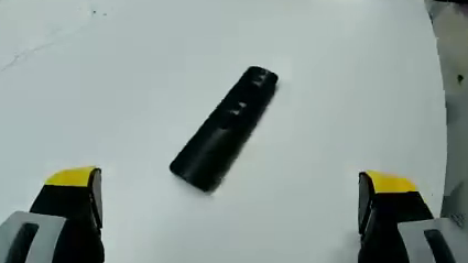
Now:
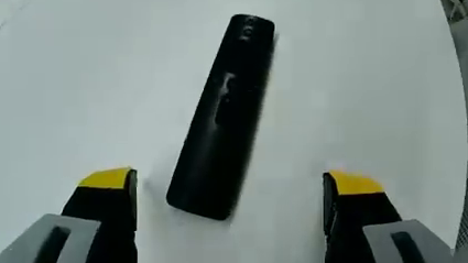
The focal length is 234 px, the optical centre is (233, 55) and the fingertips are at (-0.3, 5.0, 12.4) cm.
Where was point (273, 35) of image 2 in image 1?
[275, 85]
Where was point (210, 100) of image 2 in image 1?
[219, 117]
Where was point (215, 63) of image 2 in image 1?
[227, 95]
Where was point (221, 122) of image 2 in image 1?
[229, 128]
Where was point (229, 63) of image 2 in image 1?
[240, 97]
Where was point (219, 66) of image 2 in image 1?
[230, 98]
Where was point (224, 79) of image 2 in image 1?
[234, 105]
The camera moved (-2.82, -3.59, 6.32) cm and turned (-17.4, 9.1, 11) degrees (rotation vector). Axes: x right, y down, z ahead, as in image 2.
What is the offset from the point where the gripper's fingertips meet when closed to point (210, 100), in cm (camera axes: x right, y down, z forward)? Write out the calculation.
Same point in image 1: (219, 117)
Lens distortion: small
Without the rotation = (219, 117) rotated by (17.4, -9.1, -11) degrees = (187, 50)
Parallax in y = 50 - 100 = -50 px
Pixels from centre = 50 - 55 = -5 px
Depth = (focal length × move down - pixels from centre × move ahead) / parallax = (234 × (-3.59) - (-5) × 6.32) / (-50) = (-840.06 - (-31.6)) / (-50) = -808.46 / (-50) = 16.2 cm
Right of the camera = (x - centre x) × depth / focal length = (210 - 233) × 16.2 / 234 = -1.6 cm
Down from the camera = (y - centre y) × depth / focal length = (100 - 55) × 16.2 / 234 = 3.1 cm
From the fingertips = (right, down, depth) - fingertips = (-1.6, 3.1, 16.2) - (-0.3, 5.0, 12.4) = (-1.3, -1.9, 3.8) cm
Between the fingers? no
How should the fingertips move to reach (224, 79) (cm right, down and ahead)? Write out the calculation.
Same point in image 1: (234, 105)
Lens distortion: small
Without the rotation = (234, 105) rotated by (17.4, -9.1, -11) degrees = (199, 36)
Parallax in y = 36 - 79 = -43 px
Pixels from centre = 36 - 55 = -19 px
Depth = (focal length × move down - pixels from centre × move ahead) / parallax = (234 × (-3.59) - (-19) × 6.32) / (-43) = (-840.06 - (-120.08)) / (-43) = -719.98 / (-43) = 16.7 cm
Right of the camera = (x - centre x) × depth / focal length = (224 - 233) × 16.7 / 234 = -0.6 cm
Down from the camera = (y - centre y) × depth / focal length = (79 - 55) × 16.7 / 234 = 1.7 cm
From the fingertips = (right, down, depth) - fingertips = (-0.6, 1.7, 16.7) - (-0.3, 5.0, 12.4) = (-0.3, -3.3, 4.3) cm
Between the fingers? no
